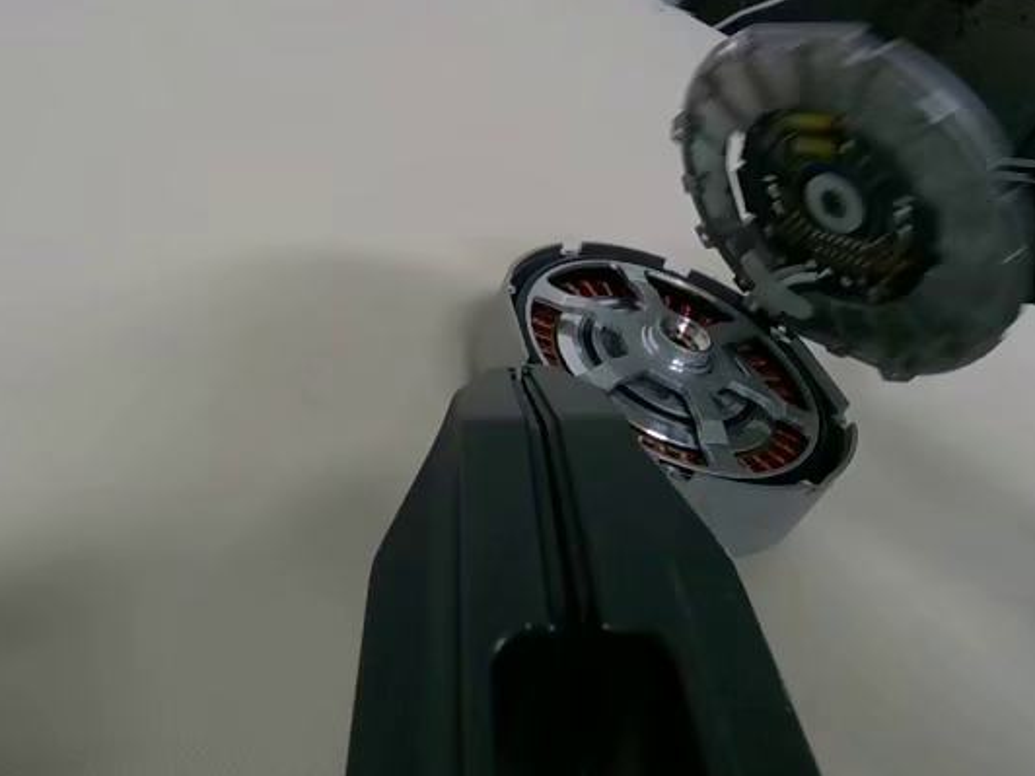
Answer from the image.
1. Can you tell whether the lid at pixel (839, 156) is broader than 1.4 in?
yes
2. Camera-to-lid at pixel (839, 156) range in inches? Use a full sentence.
The lid at pixel (839, 156) appears at a camera distance of 6.3 in.
